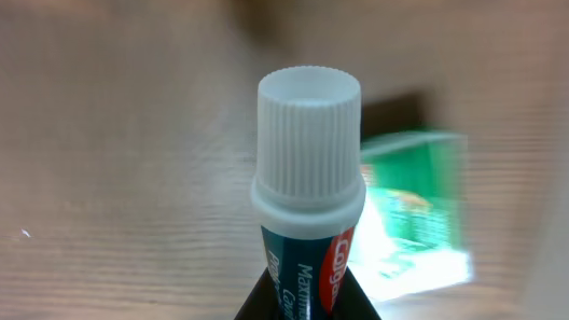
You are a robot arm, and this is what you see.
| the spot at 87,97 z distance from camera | 0.165 m |
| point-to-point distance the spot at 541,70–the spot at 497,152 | 0.044 m |
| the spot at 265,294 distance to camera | 0.072 m |
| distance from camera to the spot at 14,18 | 0.150 m |
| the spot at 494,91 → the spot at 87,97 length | 0.193 m |
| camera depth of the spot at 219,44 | 0.155 m |
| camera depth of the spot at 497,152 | 0.177 m |
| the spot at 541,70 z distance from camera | 0.158 m |
